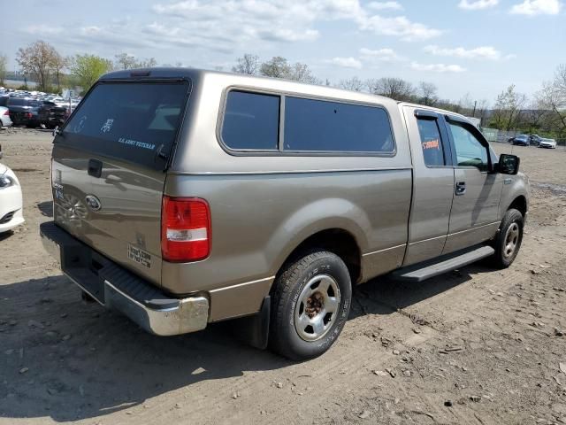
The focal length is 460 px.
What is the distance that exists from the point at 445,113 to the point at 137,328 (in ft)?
11.6

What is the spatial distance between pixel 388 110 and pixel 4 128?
76.1 feet

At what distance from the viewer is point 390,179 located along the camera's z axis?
12.4 ft

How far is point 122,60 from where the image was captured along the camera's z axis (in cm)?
7656

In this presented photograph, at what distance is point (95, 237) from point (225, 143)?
1262mm

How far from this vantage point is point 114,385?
305cm

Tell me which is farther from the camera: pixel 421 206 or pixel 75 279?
pixel 421 206

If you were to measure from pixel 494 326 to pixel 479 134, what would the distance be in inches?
81.9

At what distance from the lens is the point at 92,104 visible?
369 centimetres

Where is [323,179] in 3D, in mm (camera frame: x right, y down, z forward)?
(279, -230, 3221)

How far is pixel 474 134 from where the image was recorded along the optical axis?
5105 millimetres

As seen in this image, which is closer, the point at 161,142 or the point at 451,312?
the point at 161,142

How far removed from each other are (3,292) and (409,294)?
3987 millimetres

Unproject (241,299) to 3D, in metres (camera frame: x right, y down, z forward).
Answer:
(-0.26, 0.55, 2.92)

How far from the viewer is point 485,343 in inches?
157

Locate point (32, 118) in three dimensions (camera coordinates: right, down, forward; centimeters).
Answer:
(-1293, -486, 2397)

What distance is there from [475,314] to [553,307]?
982 mm

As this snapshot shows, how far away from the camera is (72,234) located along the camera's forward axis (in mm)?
3588

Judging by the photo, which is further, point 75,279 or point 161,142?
point 75,279

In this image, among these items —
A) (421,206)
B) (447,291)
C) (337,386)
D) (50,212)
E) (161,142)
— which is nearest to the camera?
(161,142)

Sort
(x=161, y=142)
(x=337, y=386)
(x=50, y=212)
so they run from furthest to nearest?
(x=50, y=212) > (x=337, y=386) > (x=161, y=142)

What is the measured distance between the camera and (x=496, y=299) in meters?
5.00

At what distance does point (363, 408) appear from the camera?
9.84ft
